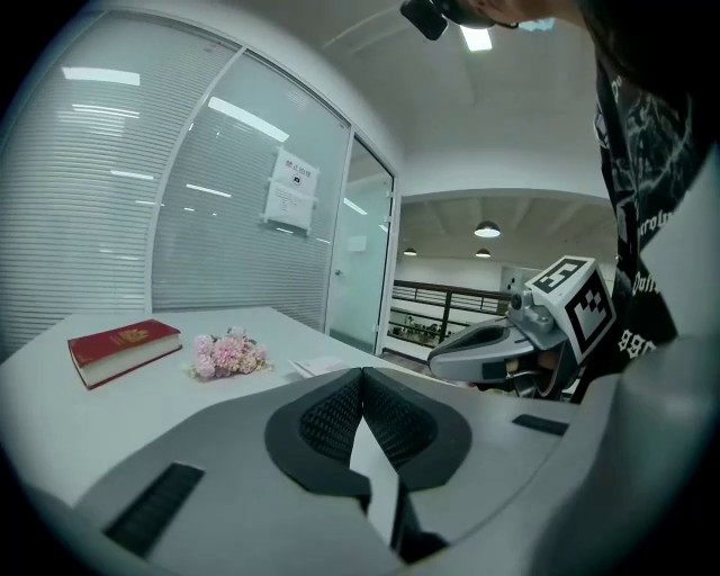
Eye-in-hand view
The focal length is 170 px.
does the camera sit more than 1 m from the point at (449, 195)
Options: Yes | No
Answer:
Yes
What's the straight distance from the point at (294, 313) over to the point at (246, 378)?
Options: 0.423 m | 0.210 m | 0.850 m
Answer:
0.850 m
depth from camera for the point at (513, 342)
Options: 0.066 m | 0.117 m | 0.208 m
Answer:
0.117 m
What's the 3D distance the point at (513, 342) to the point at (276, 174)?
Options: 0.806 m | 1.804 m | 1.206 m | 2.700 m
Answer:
1.206 m
